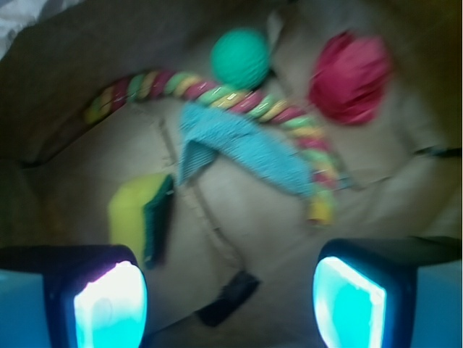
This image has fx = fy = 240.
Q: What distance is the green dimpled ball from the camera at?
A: 14.9 cm.
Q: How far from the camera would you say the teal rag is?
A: 14.4 cm.
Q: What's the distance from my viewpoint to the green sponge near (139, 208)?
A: 14.1 cm.
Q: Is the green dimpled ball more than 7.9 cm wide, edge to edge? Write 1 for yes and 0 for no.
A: 0
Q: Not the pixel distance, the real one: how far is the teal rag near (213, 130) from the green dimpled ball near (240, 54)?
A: 5.3 cm.
